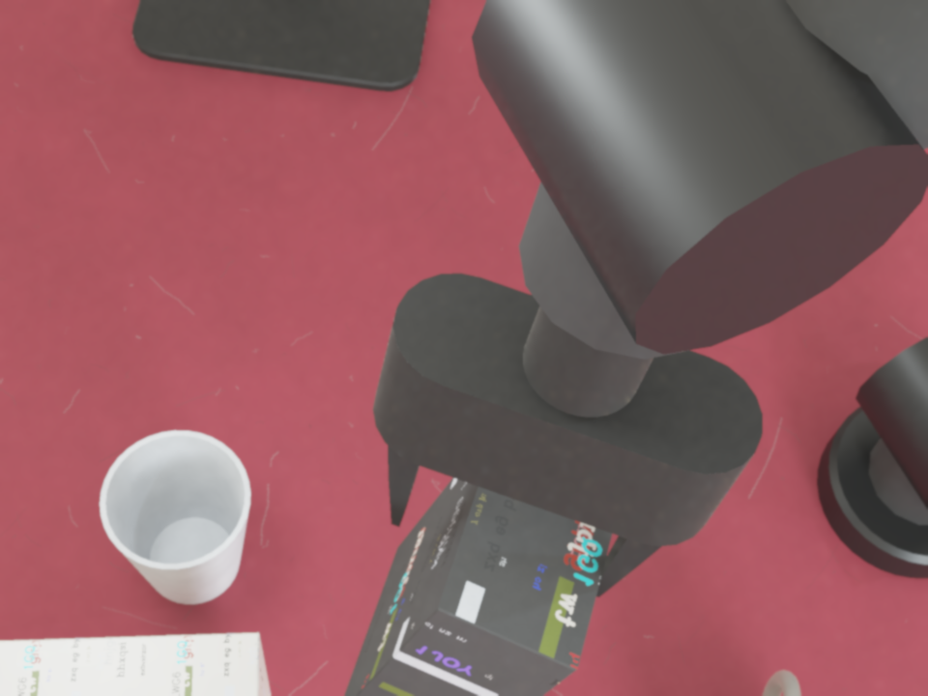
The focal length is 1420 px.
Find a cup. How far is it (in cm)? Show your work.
Pixel: (179, 513)
Opposite edges: (159, 592), (187, 431)
Size in the image = sqrt((187 - 159)^2 + (592 - 431)^2) = 163 px
Real size: about 10.1 cm
Distance from the camera = focal length * real size / size in the image = 1420 * 10.1 / 163 = 88.0 cm
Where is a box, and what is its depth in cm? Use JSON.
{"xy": [482, 600], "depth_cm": 58.0}
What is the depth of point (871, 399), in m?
0.856
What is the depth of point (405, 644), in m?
0.606
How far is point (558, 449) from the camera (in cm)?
50.2
